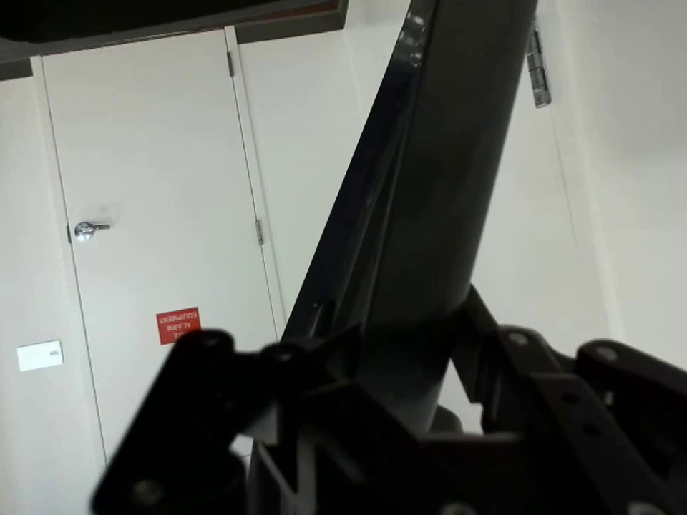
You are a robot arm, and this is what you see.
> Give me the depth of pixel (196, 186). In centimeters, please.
252
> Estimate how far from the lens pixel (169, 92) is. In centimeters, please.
254
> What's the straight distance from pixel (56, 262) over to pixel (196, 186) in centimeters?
76
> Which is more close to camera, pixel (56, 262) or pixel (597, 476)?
pixel (597, 476)
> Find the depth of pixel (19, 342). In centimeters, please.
243
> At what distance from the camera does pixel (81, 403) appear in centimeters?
242
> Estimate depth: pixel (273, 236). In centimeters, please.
252
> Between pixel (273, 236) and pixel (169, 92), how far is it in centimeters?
87
